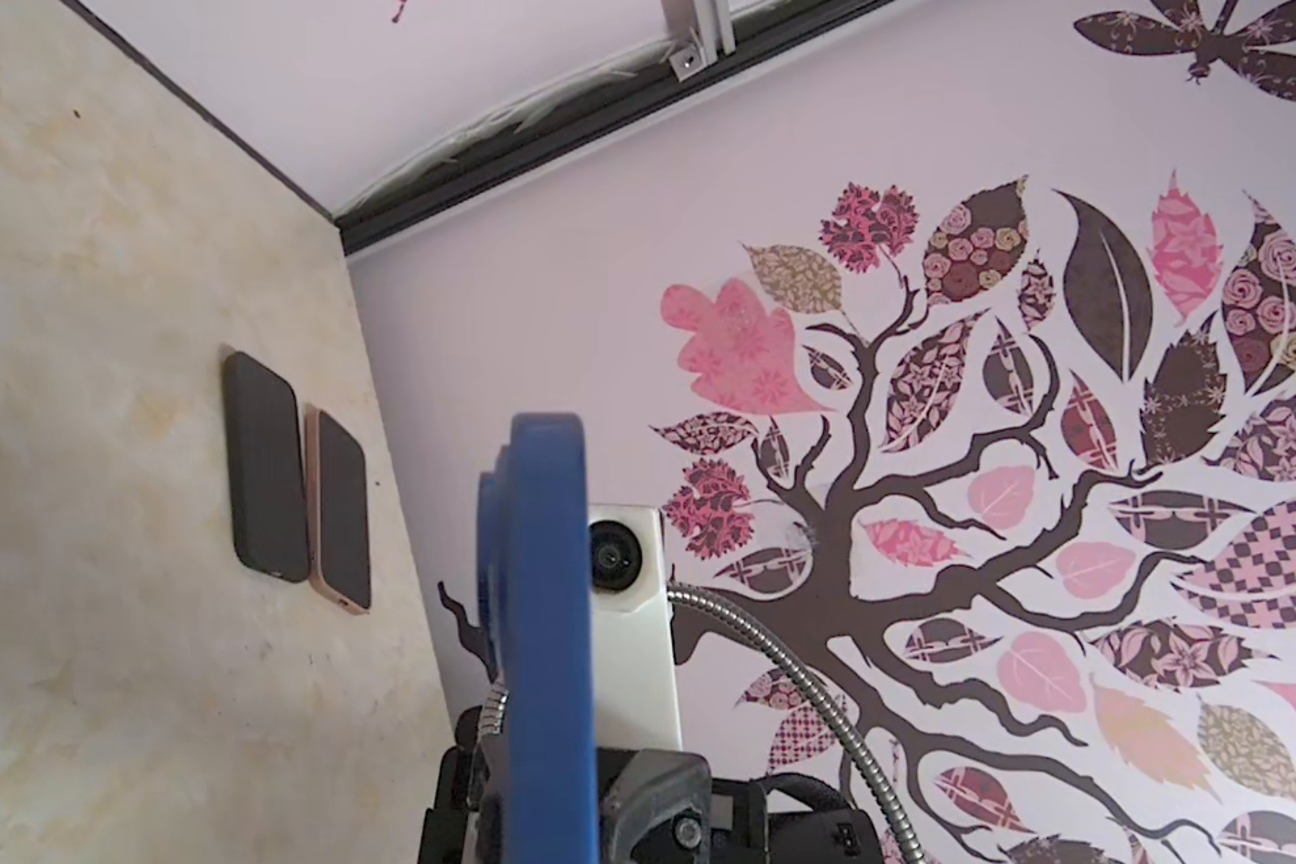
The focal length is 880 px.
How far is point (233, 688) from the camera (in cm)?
51.4
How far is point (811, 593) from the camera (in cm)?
77.4
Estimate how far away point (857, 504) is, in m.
0.775
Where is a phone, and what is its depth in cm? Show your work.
Position in the image: (267, 483)
Edges: (260, 363), (274, 576)
Span in the image = √((274 − 260)² + (576 − 363)²) = 213 px
Real span ≈ 14.9 cm
Depth = focal length × real span ÷ span in the image = 880 × 14.9 ÷ 213 = 61.6 cm
